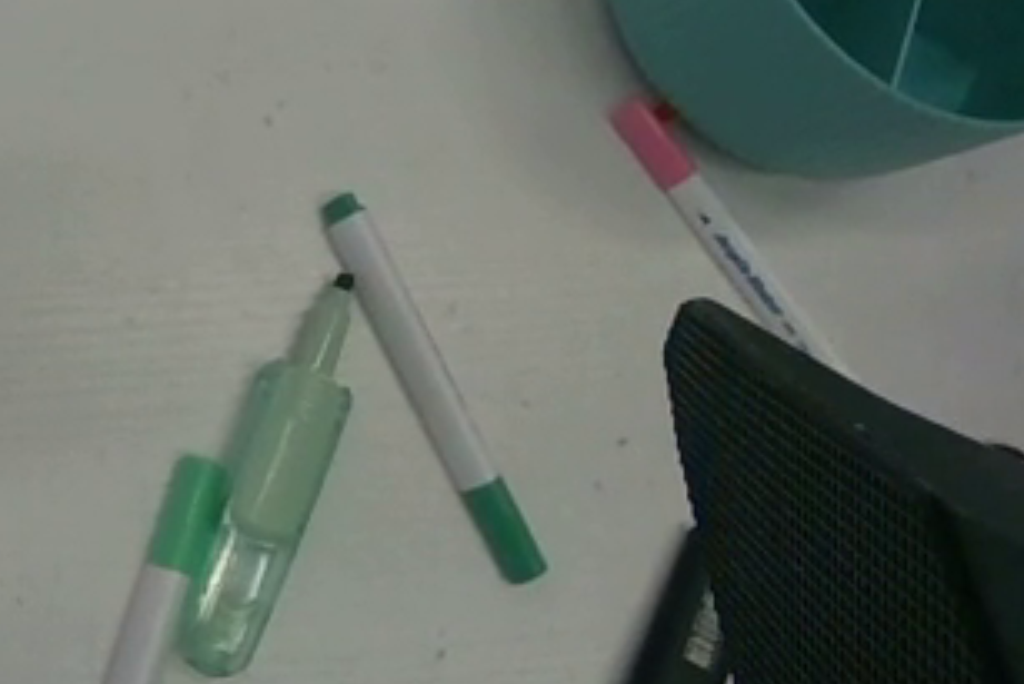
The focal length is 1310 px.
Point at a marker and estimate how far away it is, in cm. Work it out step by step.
Position in the image: (385, 298)
Endpoints: (334, 201), (528, 577)
Size in pixels = √((528 - 334)² + (577 - 201)²) = 423 px
Real size ≈ 12.2 cm
Distance = focal length × real size / size in pixels = 1310 × 12.2 / 423 = 37.8 cm
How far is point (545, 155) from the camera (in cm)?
41.2
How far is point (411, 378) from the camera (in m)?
0.378
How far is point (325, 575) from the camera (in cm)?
36.2
